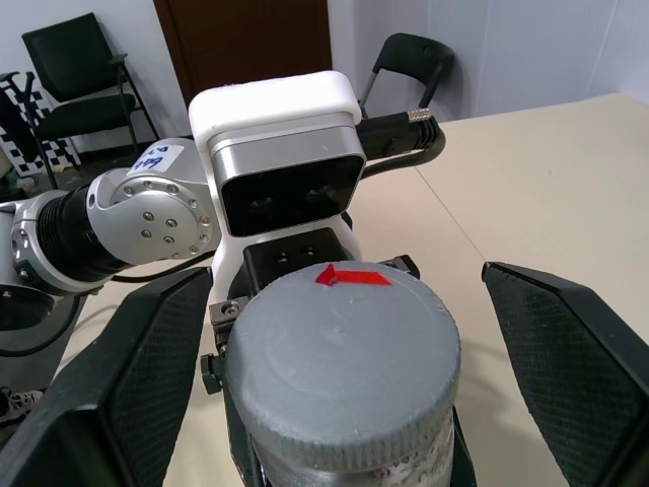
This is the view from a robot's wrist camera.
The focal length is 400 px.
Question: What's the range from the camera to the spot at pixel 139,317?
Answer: Roughly 0.069 m from the viewpoint.

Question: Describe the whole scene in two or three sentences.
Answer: A jar with a grey lid, marked with a bit of red tape, is in the foreground between two black gripper fingers. Behind it, a white and silver robot arm with a camera-like device reaches over a pale tabletop. Dark chairs and a brown door are in the background.

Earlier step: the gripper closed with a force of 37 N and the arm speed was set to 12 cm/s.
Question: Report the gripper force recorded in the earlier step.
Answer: The gripper closed with a force of 37 N.

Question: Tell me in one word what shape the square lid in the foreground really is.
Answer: Round

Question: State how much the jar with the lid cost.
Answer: I can't tell the jar's price from a photo.

